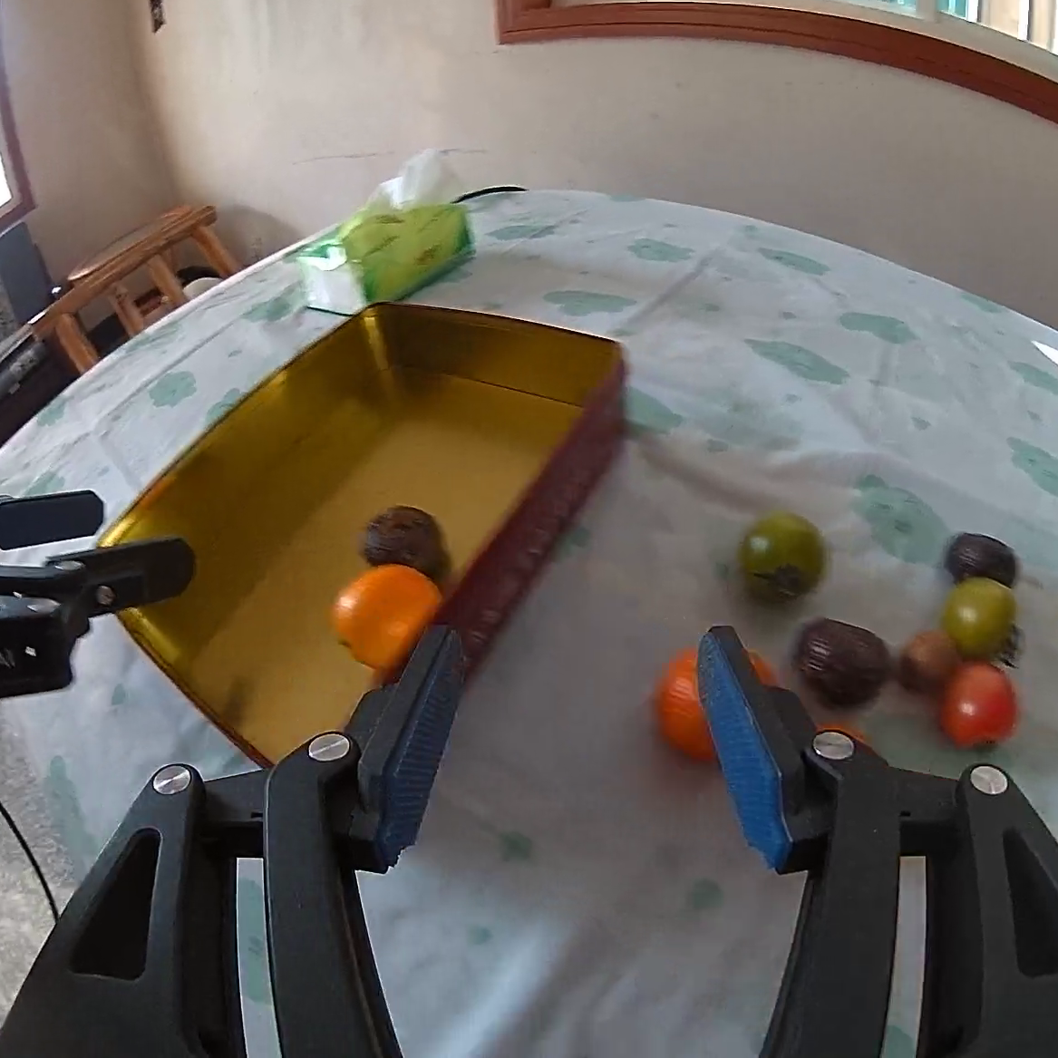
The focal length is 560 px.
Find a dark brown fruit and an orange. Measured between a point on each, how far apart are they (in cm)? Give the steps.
Dark brown fruit: at (403, 539), depth ≈ 22.1 cm
Orange: at (383, 612), depth ≈ 18.7 cm
Gap in the image plane ≈ 2.3 cm
Depth gap = 22.1 - 18.7 = 3.4 cm
Total distance = √(gap in the image plane² + depth gap²) = √(2.3² + 3.4²) = 4.1 cm
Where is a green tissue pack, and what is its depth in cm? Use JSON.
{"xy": [387, 247], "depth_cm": 39.3}
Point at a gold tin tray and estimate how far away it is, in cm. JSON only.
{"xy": [482, 374], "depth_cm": 32.1}
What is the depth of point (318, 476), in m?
0.279
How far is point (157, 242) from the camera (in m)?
0.689
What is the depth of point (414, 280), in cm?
42.1
